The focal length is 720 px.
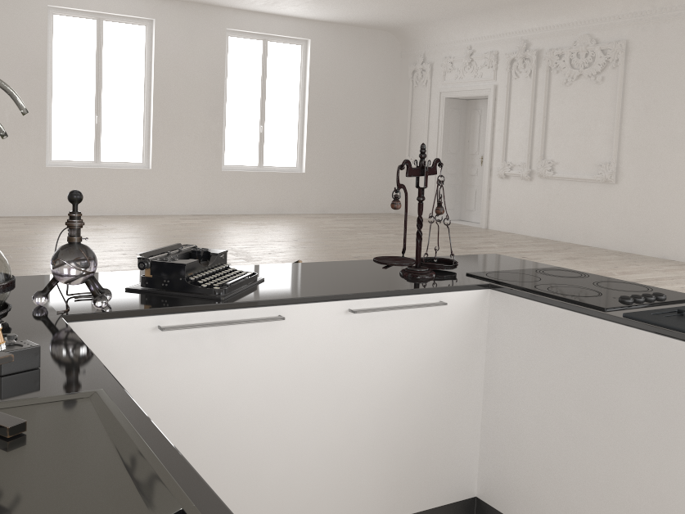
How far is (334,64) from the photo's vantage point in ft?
47.0

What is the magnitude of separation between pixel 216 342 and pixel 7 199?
35.5 ft

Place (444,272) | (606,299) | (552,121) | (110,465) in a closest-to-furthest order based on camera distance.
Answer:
1. (110,465)
2. (606,299)
3. (444,272)
4. (552,121)

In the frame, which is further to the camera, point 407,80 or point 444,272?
point 407,80

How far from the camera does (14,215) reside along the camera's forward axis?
11635 millimetres

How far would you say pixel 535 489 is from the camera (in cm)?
246

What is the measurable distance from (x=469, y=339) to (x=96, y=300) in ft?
4.27

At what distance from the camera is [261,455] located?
2.20m

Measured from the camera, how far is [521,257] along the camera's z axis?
973 centimetres

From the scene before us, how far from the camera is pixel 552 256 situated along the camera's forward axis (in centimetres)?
996

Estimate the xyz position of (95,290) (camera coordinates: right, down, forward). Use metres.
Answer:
(-0.65, 0.09, 1.90)

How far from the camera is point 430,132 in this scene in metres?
14.5

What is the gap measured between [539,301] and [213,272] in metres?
1.07

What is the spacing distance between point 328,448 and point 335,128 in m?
12.7

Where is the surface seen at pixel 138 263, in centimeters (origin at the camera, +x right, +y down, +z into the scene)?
(-60, 2, 213)

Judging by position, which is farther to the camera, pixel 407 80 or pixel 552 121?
pixel 407 80

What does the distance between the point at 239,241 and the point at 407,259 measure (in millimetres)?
7540

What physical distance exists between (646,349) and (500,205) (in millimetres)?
11105

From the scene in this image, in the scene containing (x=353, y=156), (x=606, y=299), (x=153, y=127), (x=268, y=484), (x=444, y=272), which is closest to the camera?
(x=268, y=484)

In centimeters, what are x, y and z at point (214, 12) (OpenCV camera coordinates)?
(-234, -445, 1285)

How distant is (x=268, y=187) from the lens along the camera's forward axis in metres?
14.0

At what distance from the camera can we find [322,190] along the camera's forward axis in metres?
14.6

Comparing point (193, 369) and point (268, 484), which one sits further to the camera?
point (268, 484)
